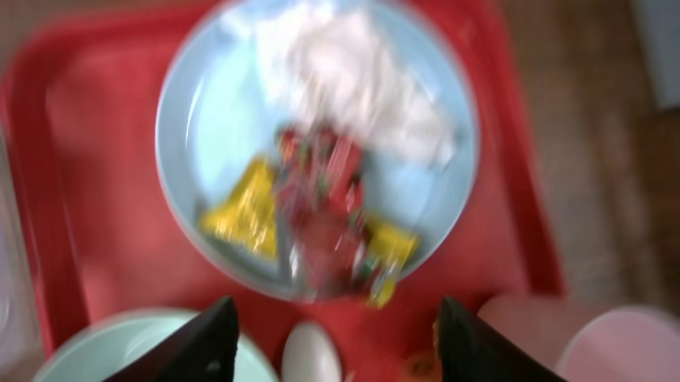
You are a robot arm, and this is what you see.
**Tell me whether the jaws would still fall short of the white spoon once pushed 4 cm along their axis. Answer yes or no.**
yes

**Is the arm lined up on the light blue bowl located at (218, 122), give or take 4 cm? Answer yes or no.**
no

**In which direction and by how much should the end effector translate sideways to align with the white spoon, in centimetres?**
1.6 to the left

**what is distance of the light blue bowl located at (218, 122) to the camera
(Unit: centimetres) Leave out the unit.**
20.7

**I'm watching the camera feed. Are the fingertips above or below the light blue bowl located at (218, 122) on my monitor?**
below

